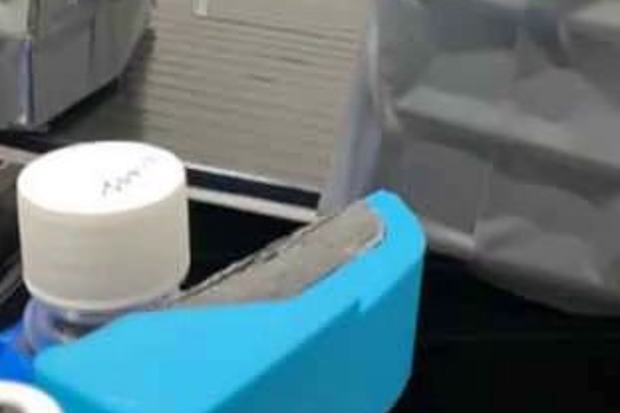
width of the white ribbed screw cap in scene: 3.7 cm.
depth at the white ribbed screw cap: 18.9 cm.
